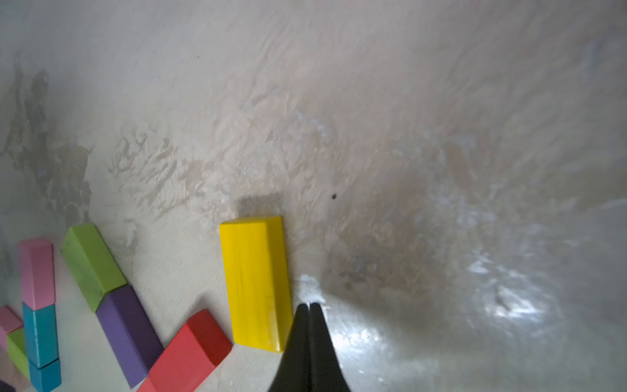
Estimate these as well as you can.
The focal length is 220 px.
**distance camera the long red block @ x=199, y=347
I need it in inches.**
5.0 inches

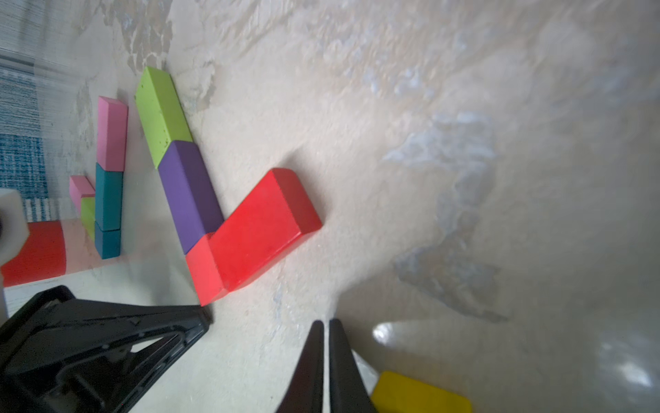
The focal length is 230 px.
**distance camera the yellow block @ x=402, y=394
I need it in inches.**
3.1 inches

